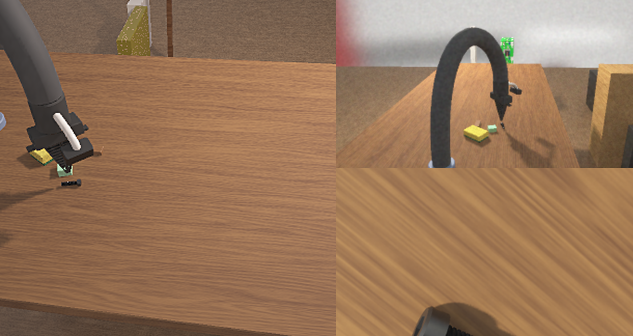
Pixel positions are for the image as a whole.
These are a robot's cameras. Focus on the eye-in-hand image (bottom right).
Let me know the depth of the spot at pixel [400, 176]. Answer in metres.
0.139
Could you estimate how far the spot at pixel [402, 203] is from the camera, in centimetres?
14.1
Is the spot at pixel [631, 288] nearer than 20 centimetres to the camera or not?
Yes
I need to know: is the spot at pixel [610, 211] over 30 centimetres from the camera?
No
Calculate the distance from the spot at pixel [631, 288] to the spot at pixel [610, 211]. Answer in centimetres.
2.7
